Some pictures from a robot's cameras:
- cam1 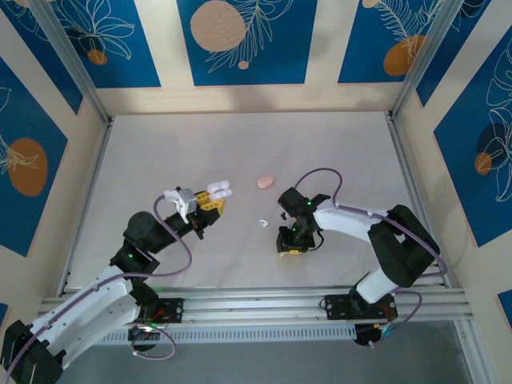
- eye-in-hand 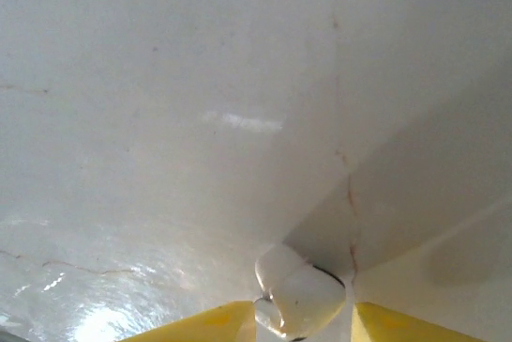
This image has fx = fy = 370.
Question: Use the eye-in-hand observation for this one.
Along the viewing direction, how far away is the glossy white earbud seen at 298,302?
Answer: 8.8 cm.

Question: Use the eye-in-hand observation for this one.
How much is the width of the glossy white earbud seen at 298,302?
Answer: 2.2 cm.

